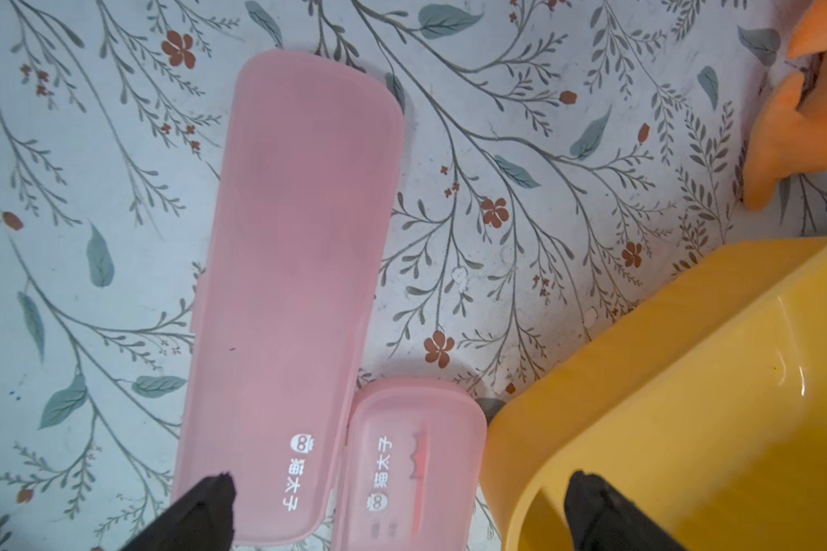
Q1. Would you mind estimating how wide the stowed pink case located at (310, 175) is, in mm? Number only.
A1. 82

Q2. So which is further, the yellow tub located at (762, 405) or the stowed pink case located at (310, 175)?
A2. yellow tub

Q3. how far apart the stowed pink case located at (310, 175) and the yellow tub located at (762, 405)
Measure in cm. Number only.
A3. 31.2

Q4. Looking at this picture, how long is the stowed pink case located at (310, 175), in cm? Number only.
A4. 23.0

